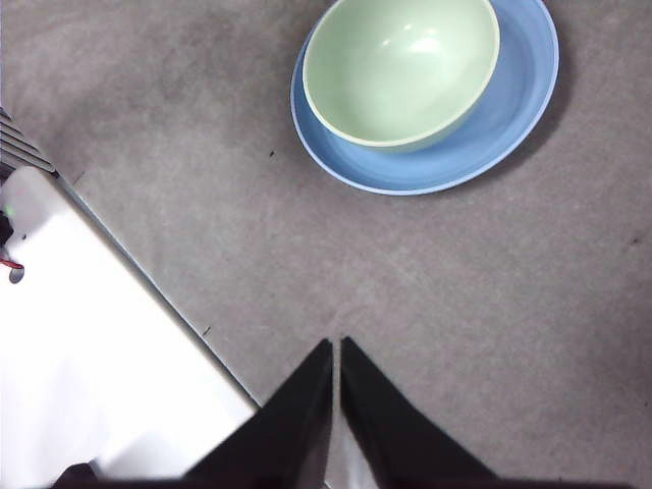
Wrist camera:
Distance of the bowl at pixel 400,69 from the lens (mm)? 374
Is it the point at 184,20 or the point at 632,65 that's farther from the camera? point at 184,20
is the point at 575,370 more distant from the lens than the point at 280,351
(yes/no) No
Tell me which of the plate at pixel 509,112 and the point at 54,318 is more distant from the lens. point at 54,318
Give me the range from the camera to the point at 257,118. Report lengths in mm. 413
From this vantage point, how far off is the point at 527,347 (mm)? 296
How far from the bowl at pixel 400,69 is the plate at pixel 509,112 (mm)? 96
